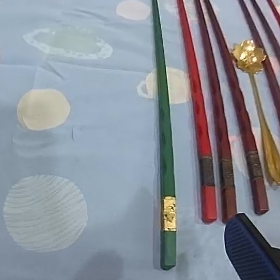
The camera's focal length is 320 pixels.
the gold flower spoon at 256,99 distance from viewpoint (centimeters) = 22.2
depth to the surface at 277,160 (centimeters) = 19.5
sensor-to-surface at 213,107 distance (centimeters) = 21.6
deeper object, the surface at 0,30 vs the surface at 153,177 = surface at 0,30
the surface at 97,161 depth (from camera) (centimeters) = 18.8
